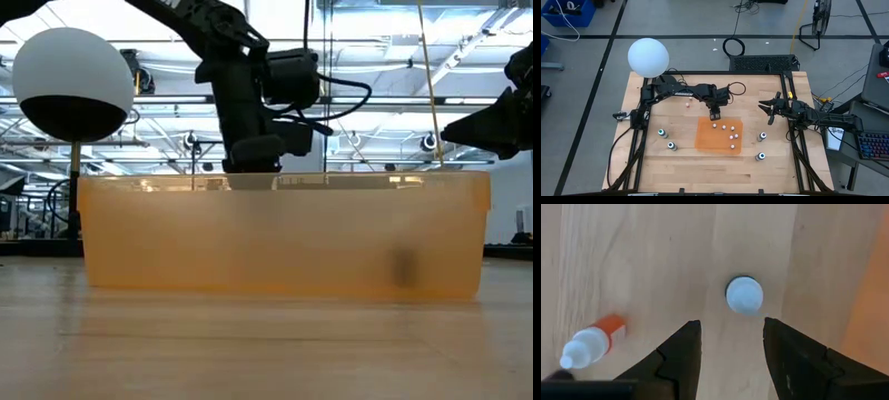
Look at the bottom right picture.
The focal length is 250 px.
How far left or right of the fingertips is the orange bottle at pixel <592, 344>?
Should be 6.6 centimeters to the left.
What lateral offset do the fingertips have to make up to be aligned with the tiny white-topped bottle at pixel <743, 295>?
Something like 0.9 centimeters to the right.
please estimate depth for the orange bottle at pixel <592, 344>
Roughly 11.9 centimeters from the viewpoint.
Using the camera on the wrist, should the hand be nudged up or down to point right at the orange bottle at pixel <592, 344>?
Looks like down.
